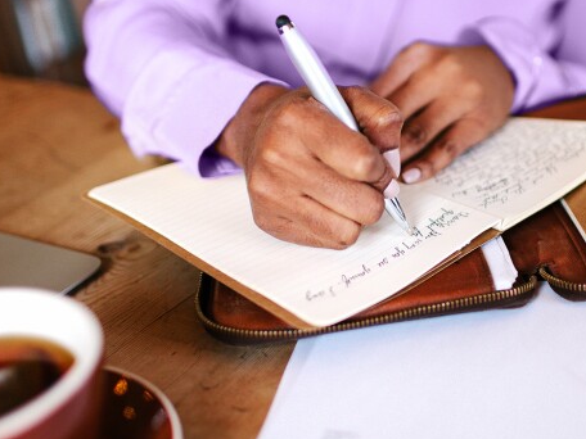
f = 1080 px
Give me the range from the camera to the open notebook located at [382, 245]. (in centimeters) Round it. 50 cm.
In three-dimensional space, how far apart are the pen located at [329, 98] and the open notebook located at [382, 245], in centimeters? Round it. 7 cm.
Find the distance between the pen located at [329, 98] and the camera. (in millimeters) 507 mm.
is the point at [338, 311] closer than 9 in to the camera Nope.
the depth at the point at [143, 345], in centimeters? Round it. 49 cm.
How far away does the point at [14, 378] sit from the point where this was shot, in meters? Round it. 0.38 m.
